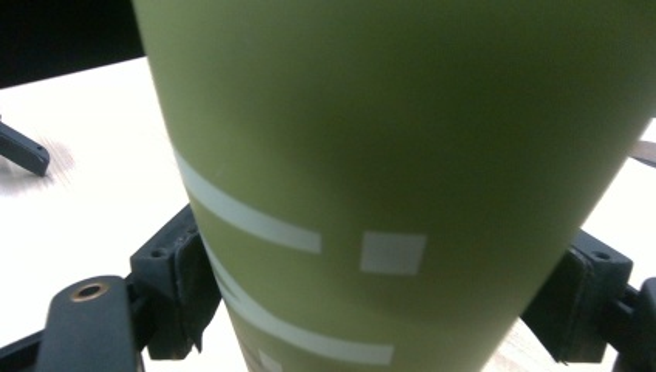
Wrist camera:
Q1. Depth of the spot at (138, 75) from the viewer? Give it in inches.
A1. 16.3 inches

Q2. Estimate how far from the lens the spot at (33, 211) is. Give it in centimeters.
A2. 22.8 centimeters

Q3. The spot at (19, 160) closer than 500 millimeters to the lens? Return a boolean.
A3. true

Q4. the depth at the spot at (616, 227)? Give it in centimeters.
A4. 21.9 centimeters

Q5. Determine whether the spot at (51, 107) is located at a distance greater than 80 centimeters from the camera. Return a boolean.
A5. false

